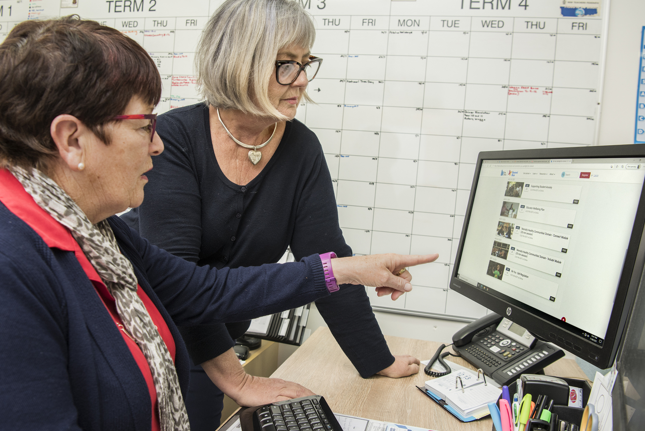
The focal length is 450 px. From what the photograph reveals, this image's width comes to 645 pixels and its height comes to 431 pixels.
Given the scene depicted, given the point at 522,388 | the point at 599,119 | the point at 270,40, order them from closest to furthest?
the point at 522,388 → the point at 270,40 → the point at 599,119

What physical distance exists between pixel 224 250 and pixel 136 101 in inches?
21.7

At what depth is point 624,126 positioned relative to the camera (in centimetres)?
177

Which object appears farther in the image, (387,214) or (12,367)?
(387,214)

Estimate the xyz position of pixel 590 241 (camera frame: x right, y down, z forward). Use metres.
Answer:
(0.49, 0.05, 0.84)

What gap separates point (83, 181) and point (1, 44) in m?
0.19

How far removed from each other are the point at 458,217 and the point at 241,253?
1.08m

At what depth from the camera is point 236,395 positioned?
0.94 meters

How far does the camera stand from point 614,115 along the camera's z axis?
177 centimetres

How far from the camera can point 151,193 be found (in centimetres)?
97

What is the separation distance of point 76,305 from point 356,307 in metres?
0.71

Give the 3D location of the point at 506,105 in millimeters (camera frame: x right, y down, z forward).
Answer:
(731, -438, 1831)

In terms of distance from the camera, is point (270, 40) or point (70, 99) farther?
point (270, 40)

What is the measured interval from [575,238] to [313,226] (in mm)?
584

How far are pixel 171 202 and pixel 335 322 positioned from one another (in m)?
0.49

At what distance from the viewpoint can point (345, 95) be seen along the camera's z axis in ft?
6.41

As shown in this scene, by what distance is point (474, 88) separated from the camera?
1.85m

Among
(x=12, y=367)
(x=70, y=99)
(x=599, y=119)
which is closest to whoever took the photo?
(x=12, y=367)

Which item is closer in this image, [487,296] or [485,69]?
[487,296]

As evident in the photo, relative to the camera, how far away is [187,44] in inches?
82.0

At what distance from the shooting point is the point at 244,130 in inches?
44.6

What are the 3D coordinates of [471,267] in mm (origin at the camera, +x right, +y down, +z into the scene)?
(390, 137, 1193)

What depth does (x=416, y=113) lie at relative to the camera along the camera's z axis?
1.90 metres
